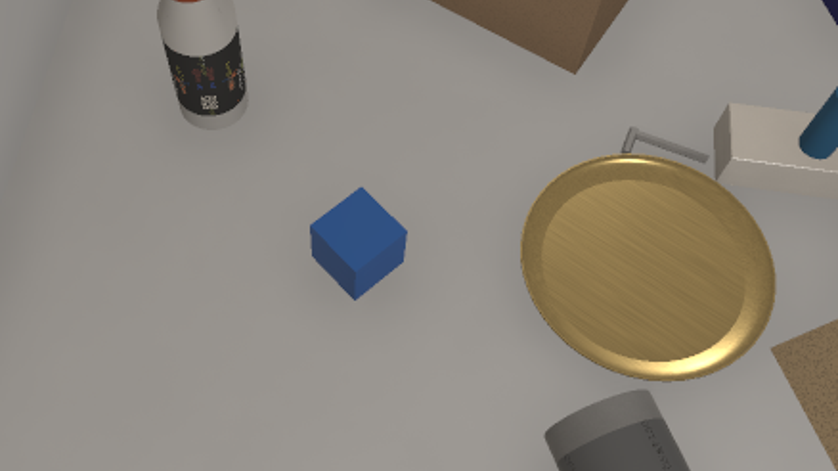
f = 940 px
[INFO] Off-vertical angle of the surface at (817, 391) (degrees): 58
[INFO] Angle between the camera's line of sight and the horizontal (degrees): 62
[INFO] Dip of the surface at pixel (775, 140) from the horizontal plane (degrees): 0
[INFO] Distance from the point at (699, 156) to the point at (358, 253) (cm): 22.5
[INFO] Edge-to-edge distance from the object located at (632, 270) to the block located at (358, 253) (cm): 6.5
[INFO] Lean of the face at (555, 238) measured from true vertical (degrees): 90
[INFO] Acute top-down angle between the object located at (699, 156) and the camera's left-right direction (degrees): 22
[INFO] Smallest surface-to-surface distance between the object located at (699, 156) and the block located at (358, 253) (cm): 15.3
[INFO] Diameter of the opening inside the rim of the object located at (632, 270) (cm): 13.9
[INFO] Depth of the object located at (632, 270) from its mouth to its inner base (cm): 0.8
